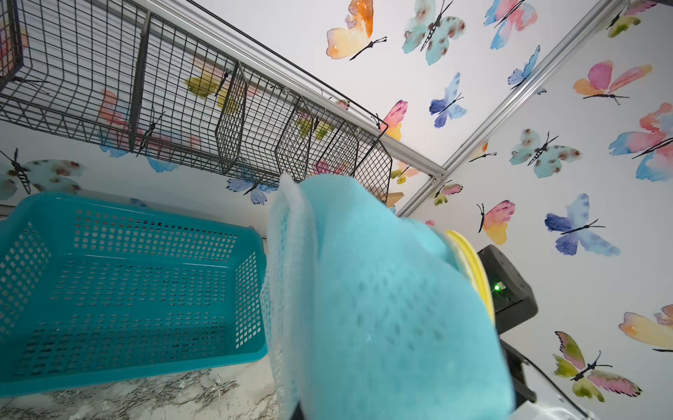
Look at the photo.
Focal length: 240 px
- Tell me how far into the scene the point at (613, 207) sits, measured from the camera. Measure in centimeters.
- 51.9 centimeters.
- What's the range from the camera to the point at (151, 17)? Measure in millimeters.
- About 308 millimeters.
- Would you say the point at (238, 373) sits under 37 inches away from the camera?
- yes
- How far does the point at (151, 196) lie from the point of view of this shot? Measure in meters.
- That's 0.496 meters.
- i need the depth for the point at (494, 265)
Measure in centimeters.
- About 21.5 centimeters from the camera.
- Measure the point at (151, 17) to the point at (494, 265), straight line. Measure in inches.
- It comes to 19.3 inches.
